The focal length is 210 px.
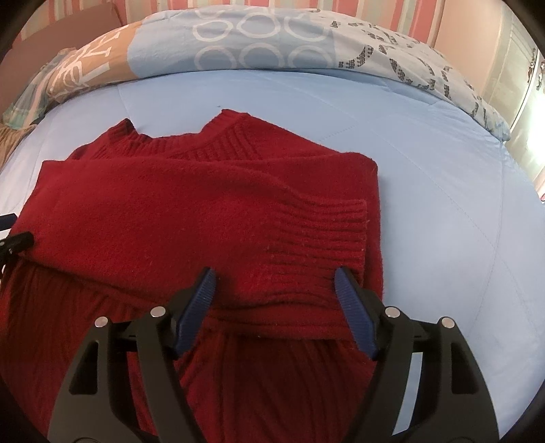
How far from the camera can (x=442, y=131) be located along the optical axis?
27.6cm

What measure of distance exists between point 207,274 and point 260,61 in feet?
1.399

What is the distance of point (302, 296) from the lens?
0.104 m

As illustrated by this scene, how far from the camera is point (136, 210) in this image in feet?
0.411

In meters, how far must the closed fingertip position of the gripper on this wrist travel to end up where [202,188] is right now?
0.075

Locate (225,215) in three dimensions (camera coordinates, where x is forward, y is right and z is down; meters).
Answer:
(0.128, -0.029, -0.001)

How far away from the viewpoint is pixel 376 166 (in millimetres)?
166

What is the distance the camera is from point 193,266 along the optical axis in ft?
0.365

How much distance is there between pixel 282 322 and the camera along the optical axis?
100mm

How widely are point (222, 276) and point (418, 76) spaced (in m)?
0.547

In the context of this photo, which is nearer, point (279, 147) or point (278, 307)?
point (278, 307)

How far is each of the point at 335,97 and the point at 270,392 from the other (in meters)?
0.360

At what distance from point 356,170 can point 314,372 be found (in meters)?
0.144

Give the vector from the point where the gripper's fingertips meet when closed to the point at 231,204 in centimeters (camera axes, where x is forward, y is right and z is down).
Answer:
(0.4, -2.7, -4.5)

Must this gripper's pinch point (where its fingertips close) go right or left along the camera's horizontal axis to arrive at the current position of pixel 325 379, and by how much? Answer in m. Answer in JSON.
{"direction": "right", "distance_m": 0.028}

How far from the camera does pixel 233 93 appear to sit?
276 millimetres

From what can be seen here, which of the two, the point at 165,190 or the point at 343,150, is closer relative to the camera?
the point at 165,190

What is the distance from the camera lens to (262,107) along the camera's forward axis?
249mm

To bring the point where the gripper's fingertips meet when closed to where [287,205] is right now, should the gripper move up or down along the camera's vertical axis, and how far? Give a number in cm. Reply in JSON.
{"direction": "up", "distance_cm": 4.4}

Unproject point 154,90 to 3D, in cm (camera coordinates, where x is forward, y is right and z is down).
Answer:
(30.6, -22.9, -24.8)

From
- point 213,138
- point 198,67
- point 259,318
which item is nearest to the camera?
point 259,318

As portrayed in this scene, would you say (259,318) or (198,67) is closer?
(259,318)

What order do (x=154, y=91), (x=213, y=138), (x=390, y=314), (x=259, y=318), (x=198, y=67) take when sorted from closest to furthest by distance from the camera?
(x=390, y=314) < (x=259, y=318) < (x=213, y=138) < (x=154, y=91) < (x=198, y=67)

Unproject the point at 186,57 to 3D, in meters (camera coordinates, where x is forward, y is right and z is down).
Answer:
(0.329, -0.186, -0.347)

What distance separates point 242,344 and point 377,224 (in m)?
0.117

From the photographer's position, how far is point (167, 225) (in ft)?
0.402

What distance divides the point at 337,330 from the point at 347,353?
0.062ft
